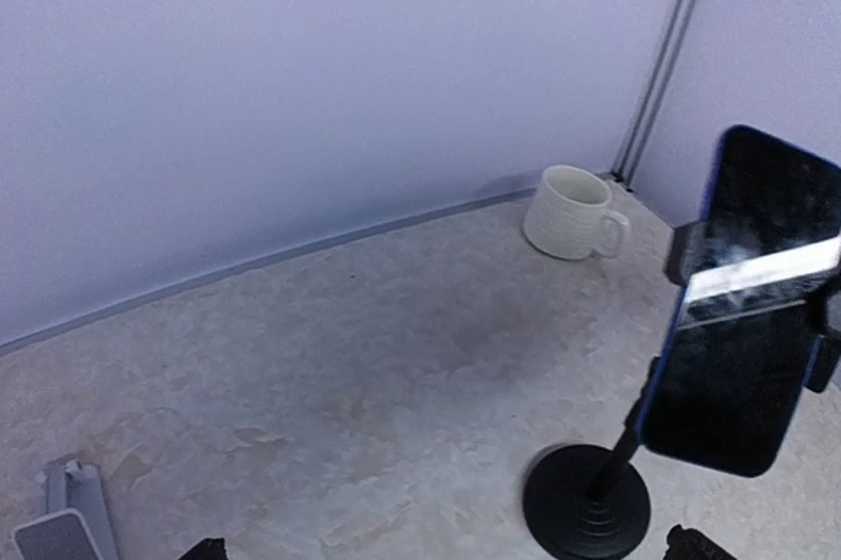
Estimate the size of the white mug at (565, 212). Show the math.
True size ~ 12.6 cm
Opposite edges: (533, 198), (624, 239)
Apparent size = sqrt((624 - 533)**2 + (239 - 198)**2) = 100 px
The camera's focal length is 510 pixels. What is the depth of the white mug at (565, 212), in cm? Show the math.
Distance from the camera = focal length * true size / apparent size = 510 * 12.6 / 100 = 64.3 cm
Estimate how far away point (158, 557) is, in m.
0.322
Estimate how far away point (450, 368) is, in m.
0.493
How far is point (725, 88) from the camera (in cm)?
64.1
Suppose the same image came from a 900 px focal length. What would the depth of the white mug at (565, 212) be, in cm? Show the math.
Distance from the camera = focal length * true size / apparent size = 900 * 12.6 / 100 = 113.4 cm
